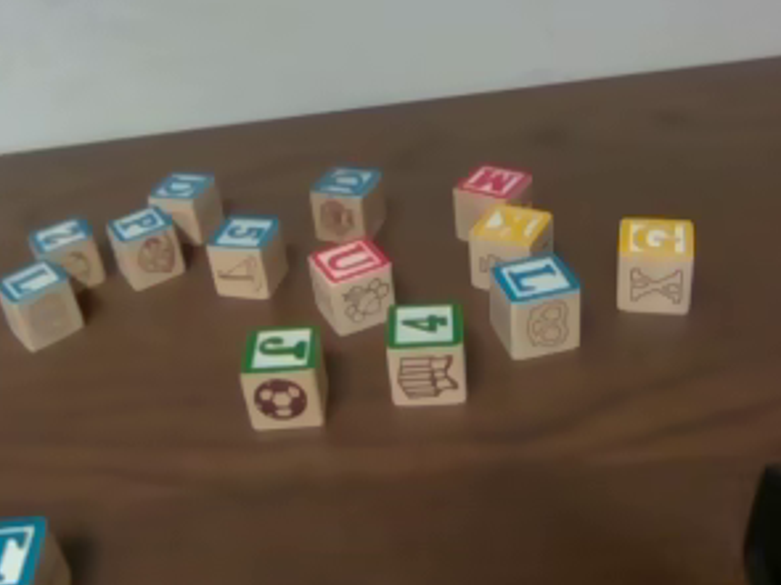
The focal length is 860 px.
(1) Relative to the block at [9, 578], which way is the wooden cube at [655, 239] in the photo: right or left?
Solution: right
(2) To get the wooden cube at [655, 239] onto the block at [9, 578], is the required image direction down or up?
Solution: down
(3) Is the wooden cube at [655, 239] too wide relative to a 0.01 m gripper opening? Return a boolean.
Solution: true
